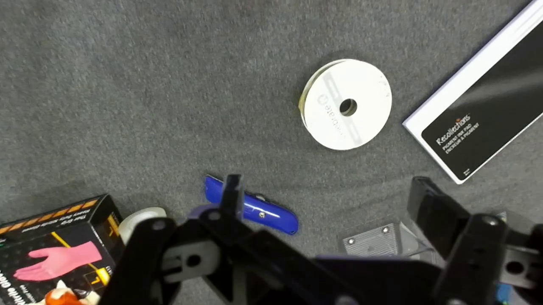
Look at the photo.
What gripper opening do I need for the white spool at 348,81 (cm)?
10.1 centimetres
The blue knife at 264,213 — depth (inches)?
15.7 inches
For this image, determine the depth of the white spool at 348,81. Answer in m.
0.340 metres
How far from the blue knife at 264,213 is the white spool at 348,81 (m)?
0.190 metres
